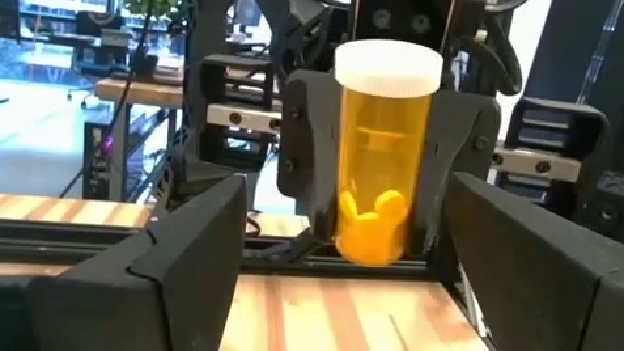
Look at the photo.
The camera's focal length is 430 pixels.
In the plane at right angles to the fingers, the tool must move to align with the bottle near (385, 161) by 10 mm right and 8 mm up.
The depth of the bottle near (385, 161) is 108 mm.
